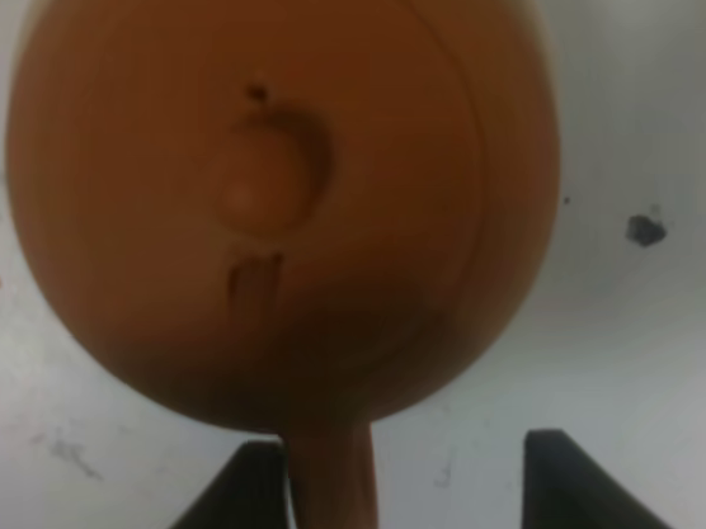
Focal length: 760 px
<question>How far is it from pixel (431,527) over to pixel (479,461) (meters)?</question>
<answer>0.02 m.</answer>
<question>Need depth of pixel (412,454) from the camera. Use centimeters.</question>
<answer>18 cm.</answer>
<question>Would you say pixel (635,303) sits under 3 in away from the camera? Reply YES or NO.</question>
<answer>NO.</answer>
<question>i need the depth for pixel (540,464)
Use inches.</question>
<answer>4 in.</answer>
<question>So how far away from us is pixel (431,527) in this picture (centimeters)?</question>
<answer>19 cm.</answer>
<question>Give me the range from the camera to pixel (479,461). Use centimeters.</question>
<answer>18 cm.</answer>
